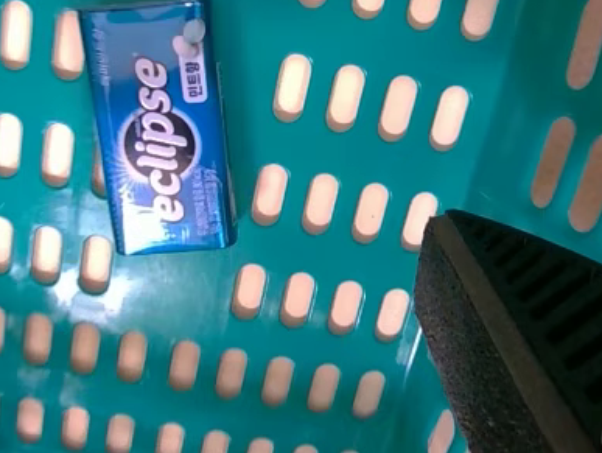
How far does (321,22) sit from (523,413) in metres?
0.144

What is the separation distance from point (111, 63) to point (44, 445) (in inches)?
6.26

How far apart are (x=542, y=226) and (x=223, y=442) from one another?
0.146 metres

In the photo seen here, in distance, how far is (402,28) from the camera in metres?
0.194

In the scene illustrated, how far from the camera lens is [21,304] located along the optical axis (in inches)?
8.51

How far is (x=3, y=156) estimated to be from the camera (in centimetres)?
19.7

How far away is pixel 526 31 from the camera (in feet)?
0.634

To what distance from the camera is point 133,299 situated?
219 mm

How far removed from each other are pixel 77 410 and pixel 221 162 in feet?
0.400

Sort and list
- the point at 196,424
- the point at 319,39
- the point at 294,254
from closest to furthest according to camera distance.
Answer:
the point at 319,39
the point at 294,254
the point at 196,424

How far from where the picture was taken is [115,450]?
240 mm

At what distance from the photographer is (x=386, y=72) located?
199mm

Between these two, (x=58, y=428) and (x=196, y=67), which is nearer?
(x=196, y=67)

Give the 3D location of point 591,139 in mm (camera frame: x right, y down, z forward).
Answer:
(74, -23, 162)

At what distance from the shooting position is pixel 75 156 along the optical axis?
199mm

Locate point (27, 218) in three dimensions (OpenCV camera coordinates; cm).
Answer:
(-9.6, -0.3, 20.5)

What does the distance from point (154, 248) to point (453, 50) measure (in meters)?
0.115

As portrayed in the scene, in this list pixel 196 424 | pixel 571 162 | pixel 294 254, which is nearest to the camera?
pixel 571 162

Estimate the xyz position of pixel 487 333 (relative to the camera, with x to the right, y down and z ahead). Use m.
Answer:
(0.026, 0.015, 0.089)

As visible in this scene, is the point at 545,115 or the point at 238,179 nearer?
the point at 545,115

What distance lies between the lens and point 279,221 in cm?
21.3

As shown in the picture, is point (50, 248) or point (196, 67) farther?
point (50, 248)

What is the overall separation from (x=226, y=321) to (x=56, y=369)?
2.67 inches
